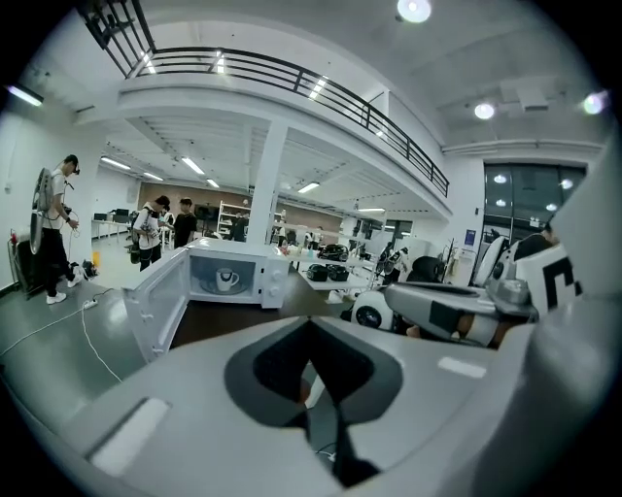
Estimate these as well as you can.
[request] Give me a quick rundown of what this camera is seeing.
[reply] It's a fisheye view of a large indoor workspace with a railed upper level, and a dark gripper is in the foreground. A white microwave stands open with a mug inside. Several people are standing around on the left and in the background, with tables and equipment further back.
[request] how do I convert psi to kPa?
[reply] Multiply the psi value by about 6.895 to get kPa.
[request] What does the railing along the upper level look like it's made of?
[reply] Dark painted metal
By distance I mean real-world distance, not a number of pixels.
[request] What's the straight distance from the spot at pixel <324, 113> over to the spot at pixel <341, 268>? A rough figure will do.
[reply] 8 feet.
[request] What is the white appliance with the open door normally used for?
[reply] It's a microwave, used for heating up food and drinks.
